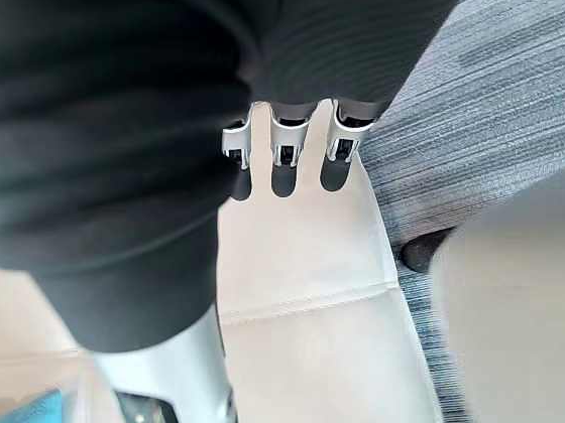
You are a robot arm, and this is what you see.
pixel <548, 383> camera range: 141 mm
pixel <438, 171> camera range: 526 mm
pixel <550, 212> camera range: 148 mm
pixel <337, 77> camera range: 87 mm
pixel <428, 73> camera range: 549 mm
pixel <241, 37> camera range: 61 mm
